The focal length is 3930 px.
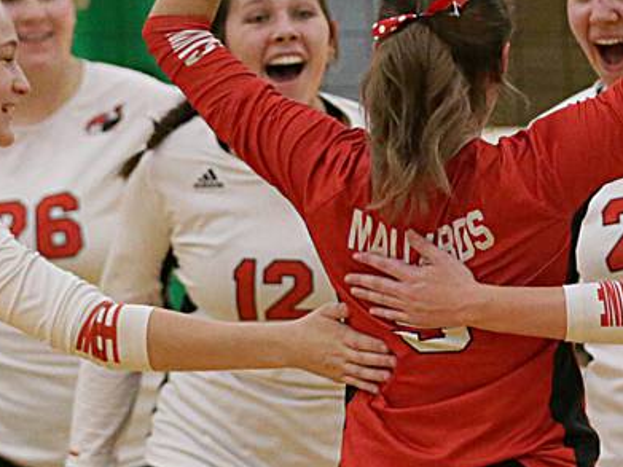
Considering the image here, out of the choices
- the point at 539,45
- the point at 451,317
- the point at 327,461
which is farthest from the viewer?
the point at 539,45

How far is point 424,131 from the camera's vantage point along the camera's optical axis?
5.94m

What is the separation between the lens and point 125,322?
647cm

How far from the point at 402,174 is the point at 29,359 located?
10.8 ft

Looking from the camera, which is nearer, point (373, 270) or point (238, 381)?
point (373, 270)

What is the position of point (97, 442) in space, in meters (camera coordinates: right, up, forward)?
(-0.44, -0.43, 8.05)

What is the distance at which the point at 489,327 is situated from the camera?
5825 millimetres

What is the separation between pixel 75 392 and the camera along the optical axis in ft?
28.6

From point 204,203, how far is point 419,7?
6.76 feet

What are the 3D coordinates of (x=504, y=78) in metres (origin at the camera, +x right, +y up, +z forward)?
(0.31, 0.25, 6.41)

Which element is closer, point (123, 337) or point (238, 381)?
point (123, 337)

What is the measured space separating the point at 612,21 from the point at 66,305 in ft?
5.28

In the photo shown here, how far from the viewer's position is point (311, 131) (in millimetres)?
6262

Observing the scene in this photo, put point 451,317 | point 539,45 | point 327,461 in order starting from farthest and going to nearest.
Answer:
1. point 539,45
2. point 327,461
3. point 451,317

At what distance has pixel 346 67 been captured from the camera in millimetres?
23806

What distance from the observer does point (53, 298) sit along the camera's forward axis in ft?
21.1

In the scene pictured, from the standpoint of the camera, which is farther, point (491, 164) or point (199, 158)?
point (199, 158)

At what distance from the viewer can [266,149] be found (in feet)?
20.6

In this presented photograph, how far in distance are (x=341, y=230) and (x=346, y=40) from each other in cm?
1736

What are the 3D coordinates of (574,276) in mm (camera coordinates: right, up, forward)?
(500, -82, 7458)

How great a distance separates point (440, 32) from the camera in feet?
19.9

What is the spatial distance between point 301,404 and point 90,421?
44 centimetres

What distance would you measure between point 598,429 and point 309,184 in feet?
5.65
